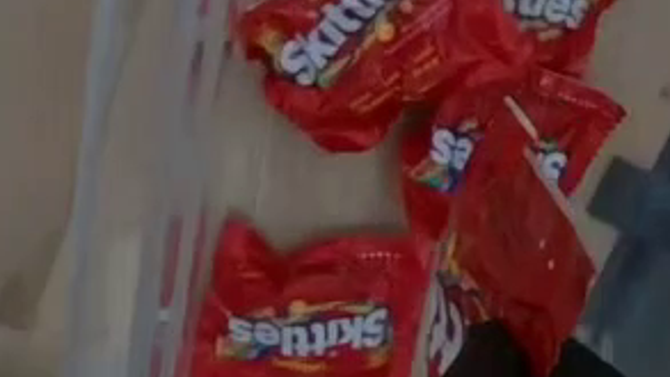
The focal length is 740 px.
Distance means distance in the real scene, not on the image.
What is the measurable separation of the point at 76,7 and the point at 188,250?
85 millimetres

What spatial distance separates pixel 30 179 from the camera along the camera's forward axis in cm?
25.3

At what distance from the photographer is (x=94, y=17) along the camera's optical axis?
0.24 meters

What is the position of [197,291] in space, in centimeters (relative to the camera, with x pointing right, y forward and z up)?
(-4.8, 26.9, -3.7)

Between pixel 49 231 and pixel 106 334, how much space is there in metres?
0.04

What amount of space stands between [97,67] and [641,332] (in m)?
0.23

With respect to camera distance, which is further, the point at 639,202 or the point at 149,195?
the point at 639,202

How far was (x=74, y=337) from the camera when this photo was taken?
26.9 cm

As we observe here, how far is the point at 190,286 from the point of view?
270 mm

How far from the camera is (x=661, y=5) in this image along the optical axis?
0.882 feet

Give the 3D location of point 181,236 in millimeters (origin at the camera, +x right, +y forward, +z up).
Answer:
(-52, 265, -17)

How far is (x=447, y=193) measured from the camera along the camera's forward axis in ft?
0.82

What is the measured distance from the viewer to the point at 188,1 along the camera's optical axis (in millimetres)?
245

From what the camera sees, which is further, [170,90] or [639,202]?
[639,202]

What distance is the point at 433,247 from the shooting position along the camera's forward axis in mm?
261

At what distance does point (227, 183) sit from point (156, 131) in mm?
29

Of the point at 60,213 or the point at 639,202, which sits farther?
the point at 639,202

